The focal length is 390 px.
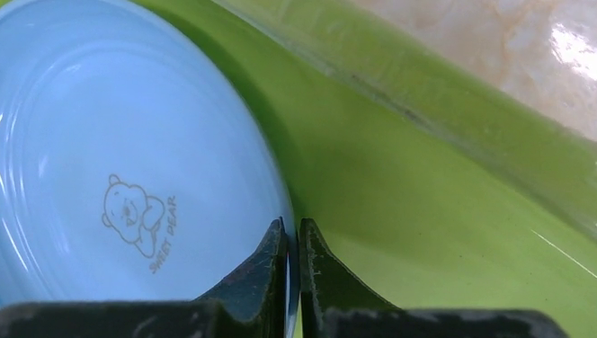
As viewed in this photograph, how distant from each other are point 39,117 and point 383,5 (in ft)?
0.57

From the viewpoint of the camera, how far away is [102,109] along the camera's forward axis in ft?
0.59

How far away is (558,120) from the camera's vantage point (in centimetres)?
11.1

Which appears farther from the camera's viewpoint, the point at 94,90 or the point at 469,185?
the point at 94,90

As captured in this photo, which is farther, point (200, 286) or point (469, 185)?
point (200, 286)

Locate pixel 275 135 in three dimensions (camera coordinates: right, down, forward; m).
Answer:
(-0.009, -0.013, 0.150)

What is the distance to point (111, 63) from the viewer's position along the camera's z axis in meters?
0.17

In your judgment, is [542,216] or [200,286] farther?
[200,286]

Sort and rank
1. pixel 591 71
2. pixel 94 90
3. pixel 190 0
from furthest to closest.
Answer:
pixel 94 90
pixel 190 0
pixel 591 71

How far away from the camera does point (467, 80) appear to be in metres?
0.12

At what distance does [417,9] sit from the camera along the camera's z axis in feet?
0.40

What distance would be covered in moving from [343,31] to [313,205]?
0.06 metres

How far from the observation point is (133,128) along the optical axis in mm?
177

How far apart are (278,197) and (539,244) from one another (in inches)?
3.49

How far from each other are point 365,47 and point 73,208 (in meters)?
0.17

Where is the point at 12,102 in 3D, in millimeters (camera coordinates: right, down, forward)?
(-143, -33, 195)

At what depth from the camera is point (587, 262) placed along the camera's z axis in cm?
11.1

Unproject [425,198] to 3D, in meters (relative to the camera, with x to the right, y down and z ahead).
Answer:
(0.043, 0.010, 0.129)

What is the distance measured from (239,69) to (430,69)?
7.0 centimetres

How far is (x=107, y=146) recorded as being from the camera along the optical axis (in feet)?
0.61

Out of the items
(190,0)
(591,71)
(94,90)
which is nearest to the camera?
(591,71)

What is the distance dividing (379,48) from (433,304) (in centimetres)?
9.1

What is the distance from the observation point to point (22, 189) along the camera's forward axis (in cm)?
20.9
